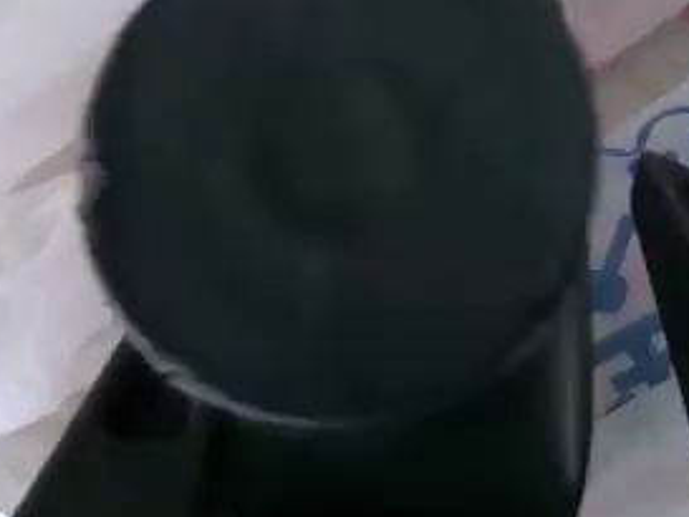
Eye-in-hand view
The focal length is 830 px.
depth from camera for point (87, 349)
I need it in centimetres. Its depth is about 18 centimetres.
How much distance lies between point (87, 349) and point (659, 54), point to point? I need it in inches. Best guess: 5 inches.
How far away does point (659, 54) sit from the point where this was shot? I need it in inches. The depth is 7 inches.
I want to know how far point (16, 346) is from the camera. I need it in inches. About 7 inches from the camera.
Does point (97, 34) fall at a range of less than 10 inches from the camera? yes
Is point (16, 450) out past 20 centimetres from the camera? no
